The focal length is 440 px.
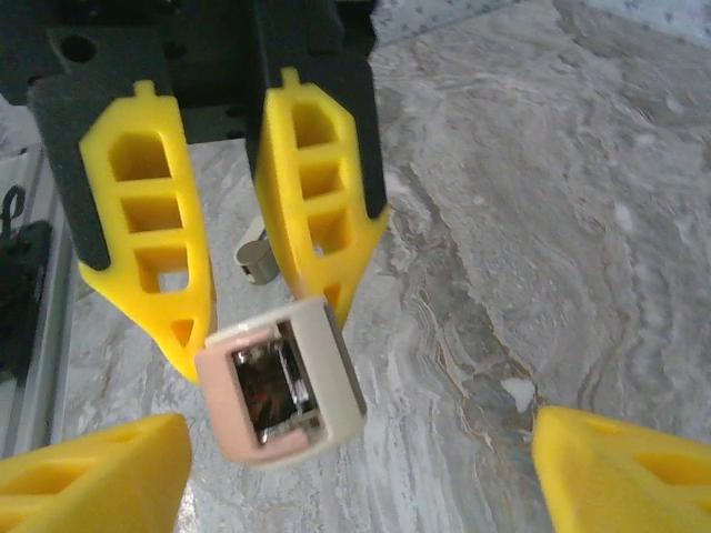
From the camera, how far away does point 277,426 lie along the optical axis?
0.078 m

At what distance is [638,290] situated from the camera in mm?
298

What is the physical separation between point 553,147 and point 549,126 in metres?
0.037

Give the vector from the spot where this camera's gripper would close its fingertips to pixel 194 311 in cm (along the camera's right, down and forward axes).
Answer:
(-3.7, -2.6, 0.2)

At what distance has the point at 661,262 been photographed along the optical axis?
0.309 metres

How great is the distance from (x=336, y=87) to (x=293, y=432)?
2.95 inches

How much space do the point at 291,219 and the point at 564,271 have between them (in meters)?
0.276

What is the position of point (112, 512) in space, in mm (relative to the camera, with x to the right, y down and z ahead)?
(-38, 38, 67)

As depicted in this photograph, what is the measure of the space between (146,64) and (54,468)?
7.7cm

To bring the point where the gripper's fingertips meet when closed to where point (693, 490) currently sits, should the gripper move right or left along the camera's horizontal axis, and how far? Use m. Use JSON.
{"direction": "right", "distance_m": 0.046}

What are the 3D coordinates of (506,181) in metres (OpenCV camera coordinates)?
(0.135, -0.078, 0.393)

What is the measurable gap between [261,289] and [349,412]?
0.285 m

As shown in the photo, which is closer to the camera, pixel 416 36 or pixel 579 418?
pixel 579 418

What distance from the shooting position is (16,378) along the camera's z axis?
1.105ft

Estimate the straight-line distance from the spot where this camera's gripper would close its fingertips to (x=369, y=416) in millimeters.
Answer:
187

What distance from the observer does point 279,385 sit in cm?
8.0

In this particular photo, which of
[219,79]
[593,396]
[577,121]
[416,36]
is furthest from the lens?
[416,36]

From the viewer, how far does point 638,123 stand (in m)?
0.417

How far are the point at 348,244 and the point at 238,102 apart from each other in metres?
0.061

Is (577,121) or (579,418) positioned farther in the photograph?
(577,121)

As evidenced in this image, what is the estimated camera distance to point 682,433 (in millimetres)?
235

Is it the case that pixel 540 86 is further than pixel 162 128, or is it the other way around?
pixel 540 86

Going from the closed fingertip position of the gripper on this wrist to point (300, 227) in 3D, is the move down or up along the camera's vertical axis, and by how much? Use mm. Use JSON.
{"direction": "up", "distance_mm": 45}

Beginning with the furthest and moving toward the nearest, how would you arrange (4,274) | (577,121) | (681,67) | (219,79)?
1. (681,67)
2. (577,121)
3. (4,274)
4. (219,79)

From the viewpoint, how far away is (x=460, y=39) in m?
0.606

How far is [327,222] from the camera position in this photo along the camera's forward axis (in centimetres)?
10.8

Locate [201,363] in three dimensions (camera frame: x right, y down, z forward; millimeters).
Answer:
(-29, 18, 80)
